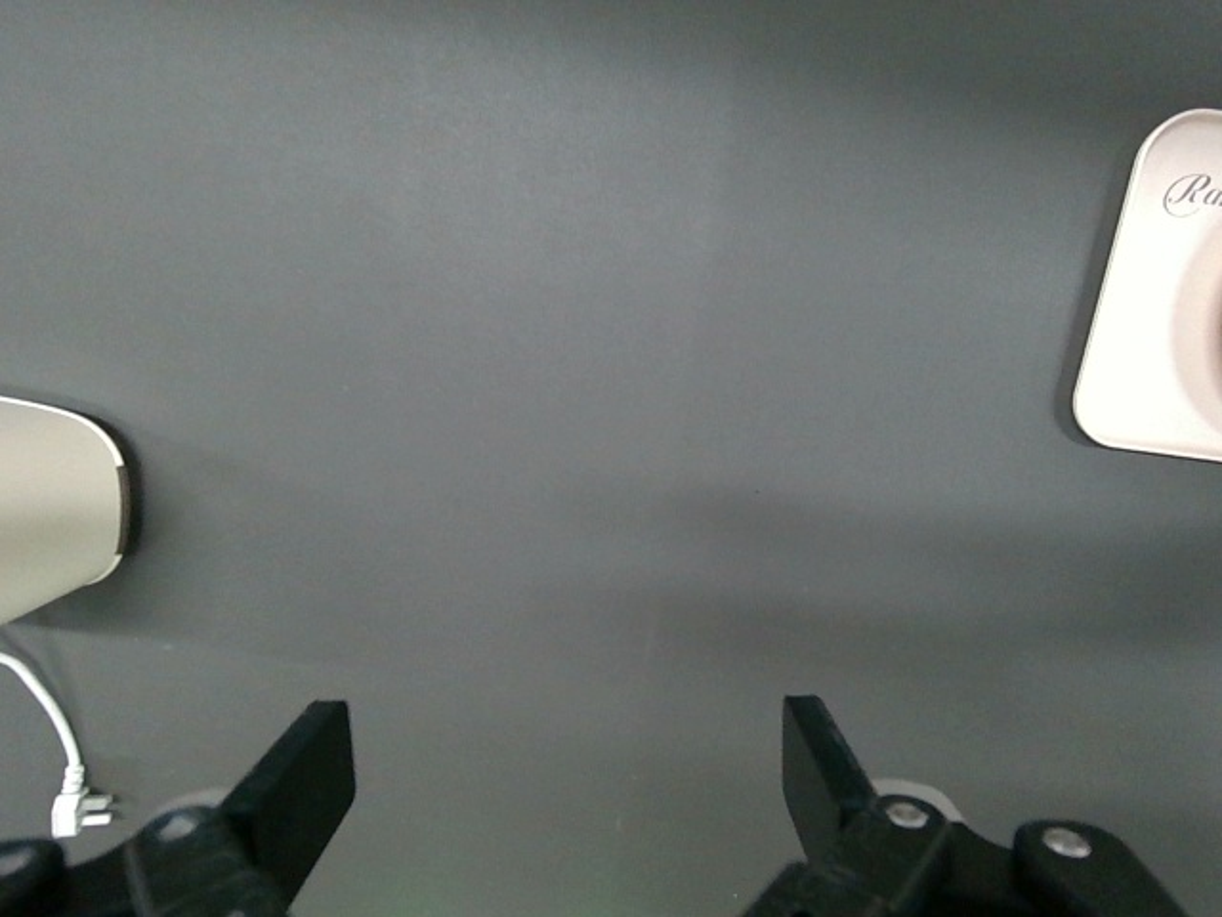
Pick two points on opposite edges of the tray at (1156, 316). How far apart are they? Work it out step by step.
True size ≈ 21.0 cm
Edges: (1146, 138), (1146, 453)
Apparent size = 453 - 138 = 315 px
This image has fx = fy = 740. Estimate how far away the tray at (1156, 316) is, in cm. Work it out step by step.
Distance from the camera = focal length × true size / apparent size = 740 × 21.0 / 315 = 49.3 cm
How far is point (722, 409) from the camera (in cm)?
52.8
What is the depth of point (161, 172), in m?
0.507
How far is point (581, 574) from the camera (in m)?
0.559
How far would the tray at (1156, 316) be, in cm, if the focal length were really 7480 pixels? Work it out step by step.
Distance from the camera = focal length × true size / apparent size = 7480 × 21.0 / 315 = 498.7 cm
